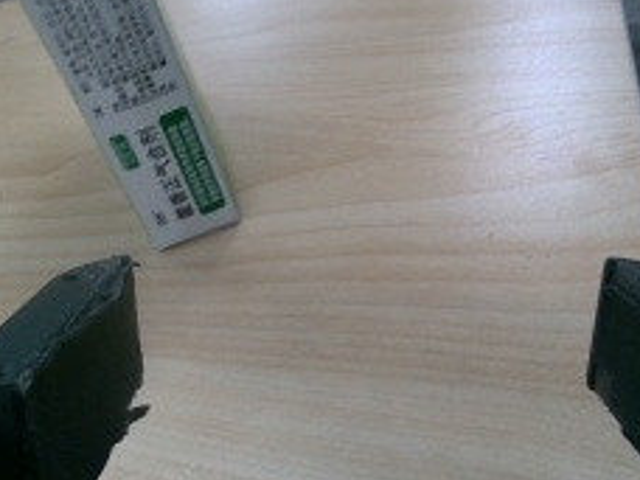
Q: The point at (110,223) and the point at (18,9): which one is nearer to the camera?
A: The point at (110,223).
Q: Locate the carton and estimate the distance from the camera (centimeters). Not visible? Then just say 'n/a'.
A: (122,77), 15 cm
Q: What's the distance to the point at (68,63) from the camera position? Give it in centimeters.
A: 14 cm.
